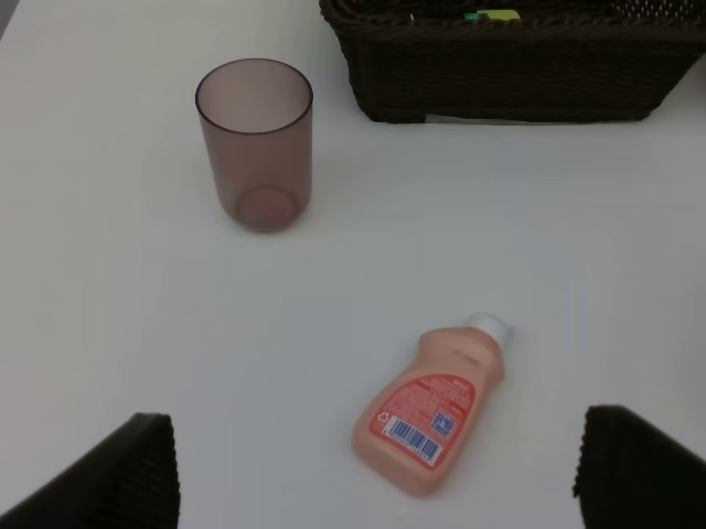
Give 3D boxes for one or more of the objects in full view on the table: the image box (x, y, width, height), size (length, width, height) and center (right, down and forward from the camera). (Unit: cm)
1. pink plastic bottle: [353, 314, 157, 182], [11.3, 5.3, 3.3], [5.0, 7.4, 38.3] cm
2. translucent pink cup: [195, 58, 118, 173], [6.9, 6.6, 10.0], [-6.1, -7.3, 44.0] cm

